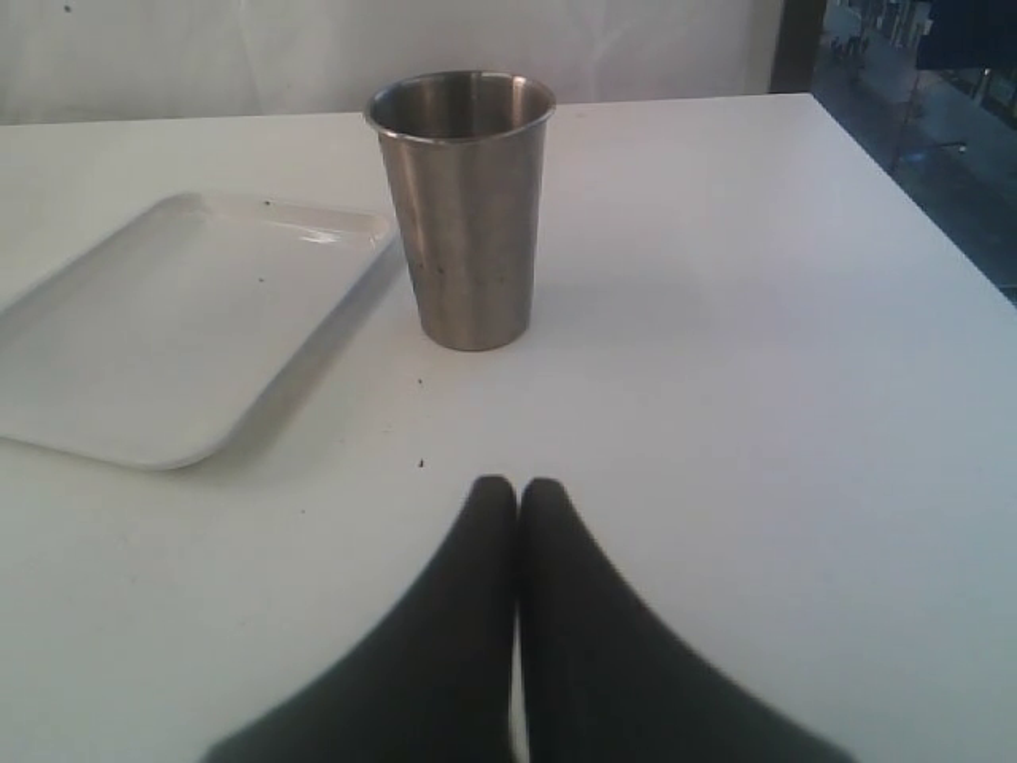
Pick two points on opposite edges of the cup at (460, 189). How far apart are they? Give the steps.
True span ≈ 13.9 cm
Edges: (460, 72), (460, 348)
Span in pixels = 348 − 72 = 276 px
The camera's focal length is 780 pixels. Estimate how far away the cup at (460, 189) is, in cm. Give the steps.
Distance from the camera = focal length × true span / span in pixels = 780 × 13.9 / 276 = 39.3 cm
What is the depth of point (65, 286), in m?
0.475
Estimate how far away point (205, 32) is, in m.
0.709
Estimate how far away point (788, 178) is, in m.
0.578
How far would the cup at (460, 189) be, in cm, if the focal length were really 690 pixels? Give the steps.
Distance from the camera = focal length × true span / span in pixels = 690 × 13.9 / 276 = 34.8 cm
